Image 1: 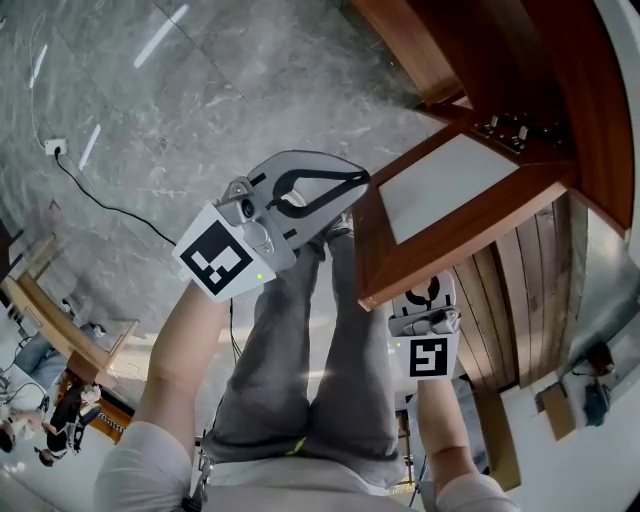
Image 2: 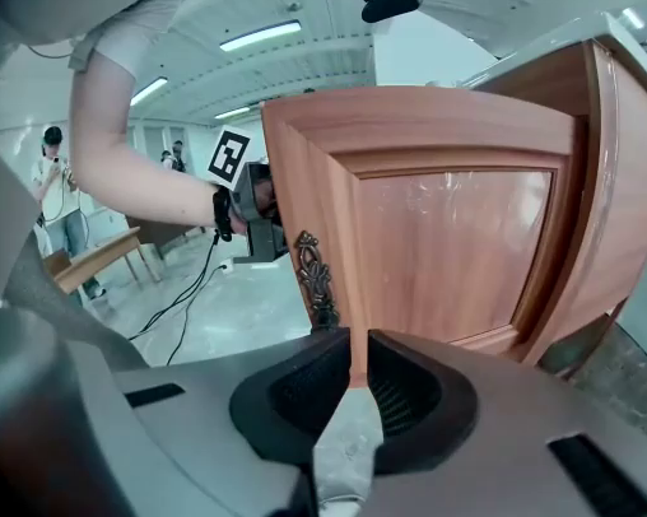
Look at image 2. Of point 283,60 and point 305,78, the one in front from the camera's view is point 283,60.
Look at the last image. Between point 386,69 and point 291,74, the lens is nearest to point 386,69.
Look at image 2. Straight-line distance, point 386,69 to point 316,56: 1.45 m.
